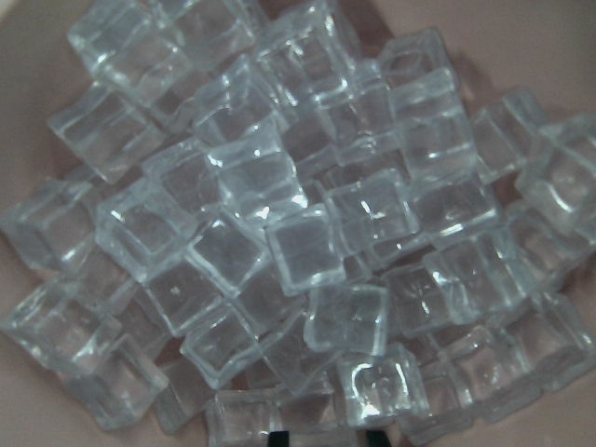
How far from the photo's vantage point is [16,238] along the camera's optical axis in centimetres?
12.8

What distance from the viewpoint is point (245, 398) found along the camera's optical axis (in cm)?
15.2

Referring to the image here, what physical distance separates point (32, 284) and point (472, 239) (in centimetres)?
13.6

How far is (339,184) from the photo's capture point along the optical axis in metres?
0.14

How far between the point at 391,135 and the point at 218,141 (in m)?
0.05

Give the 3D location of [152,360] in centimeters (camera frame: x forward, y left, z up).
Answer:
(14.8, 5.0, -4.6)

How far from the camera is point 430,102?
0.13 m

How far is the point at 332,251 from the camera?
13.3 cm

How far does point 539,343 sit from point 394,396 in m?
0.05

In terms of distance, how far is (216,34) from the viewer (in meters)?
0.12

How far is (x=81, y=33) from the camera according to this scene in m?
0.12

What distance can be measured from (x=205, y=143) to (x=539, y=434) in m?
0.14

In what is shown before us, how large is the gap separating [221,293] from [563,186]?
111 mm

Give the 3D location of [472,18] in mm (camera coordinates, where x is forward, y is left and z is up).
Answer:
(129, -52, 62)

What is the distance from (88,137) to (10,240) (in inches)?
1.51

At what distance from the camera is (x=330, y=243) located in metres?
0.13

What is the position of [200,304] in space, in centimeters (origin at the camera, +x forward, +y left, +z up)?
(13.9, 3.1, -2.5)

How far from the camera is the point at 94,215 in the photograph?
0.438ft
